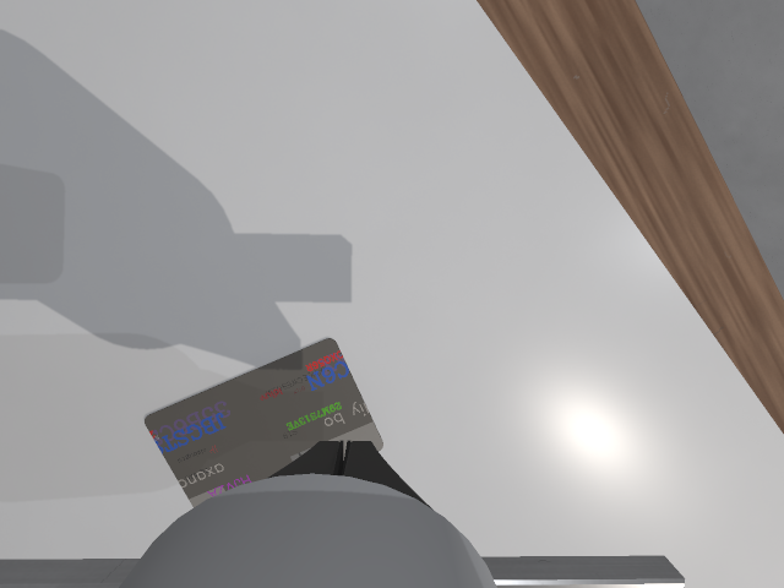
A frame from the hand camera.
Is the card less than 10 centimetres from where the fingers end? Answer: Yes
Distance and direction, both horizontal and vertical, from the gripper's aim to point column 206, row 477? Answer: 6.3 centimetres to the left, 3.0 centimetres down
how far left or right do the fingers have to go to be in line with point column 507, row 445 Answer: 6.7 centimetres to the right
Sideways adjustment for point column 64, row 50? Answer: 10.0 centimetres to the left
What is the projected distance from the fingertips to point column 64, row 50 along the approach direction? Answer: 3.5 centimetres
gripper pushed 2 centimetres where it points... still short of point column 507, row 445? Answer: Yes
